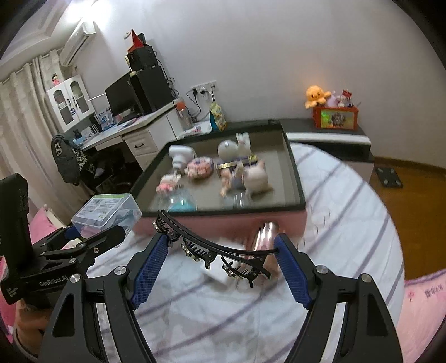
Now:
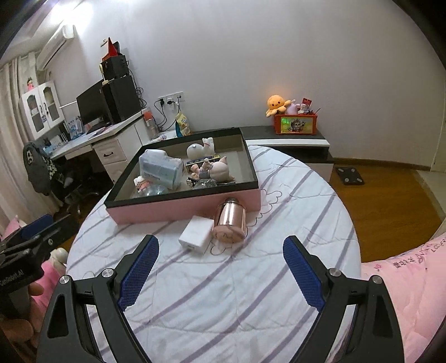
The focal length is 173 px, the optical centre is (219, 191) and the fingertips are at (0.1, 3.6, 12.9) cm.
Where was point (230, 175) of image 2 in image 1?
[269, 184]
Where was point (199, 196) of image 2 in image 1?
[230, 214]
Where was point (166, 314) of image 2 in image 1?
[176, 350]
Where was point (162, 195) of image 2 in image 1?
[186, 211]
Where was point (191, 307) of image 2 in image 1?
[204, 348]
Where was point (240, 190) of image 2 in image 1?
[280, 211]
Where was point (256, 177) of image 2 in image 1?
[301, 190]
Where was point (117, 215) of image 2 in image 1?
[134, 226]
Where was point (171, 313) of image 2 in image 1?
[181, 350]
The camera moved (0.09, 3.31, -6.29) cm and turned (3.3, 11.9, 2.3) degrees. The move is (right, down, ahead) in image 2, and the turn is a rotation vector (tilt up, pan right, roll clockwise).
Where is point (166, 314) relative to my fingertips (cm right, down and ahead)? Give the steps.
Match in image 1: (176, 350)
Lens distortion: too large to triangulate
Depth by eye: about 16.6 cm
Right of the camera: about -6.6 cm
Down from the camera: about 15.2 cm
Offset = (right, down, depth) - fingertips = (-6.6, 15.2, 16.6) - (0.1, 3.6, 12.9) = (-6.7, 11.6, 3.7) cm
Would the fingertips close on that exact spot? no
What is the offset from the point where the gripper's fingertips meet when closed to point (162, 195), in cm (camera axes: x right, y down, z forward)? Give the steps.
Match in image 1: (186, 211)
Lens distortion: small
With the camera's turn undone = (186, 211) rotated by (-3.3, -11.9, -2.3) degrees = (147, 225)
Disparity in y = 225 - 195 = 30 px
Pixels from centre = 225 - 191 = 34 px
Depth = (focal length * move down - pixels from centre * move ahead) / disparity = (173 * 3.31 - 34 * (-6.29)) / 30 = (572.63 - (-213.86)) / 30 = 786.49 / 30 = 26.2 cm
Right of the camera: about -9.1 cm
Down from the camera: about 0.6 cm
Offset = (right, down, depth) - fingertips = (-9.1, 0.6, 26.2) - (0.1, 3.6, 12.9) = (-9.2, -3.0, 13.3) cm
Would the fingertips close on that exact spot? no
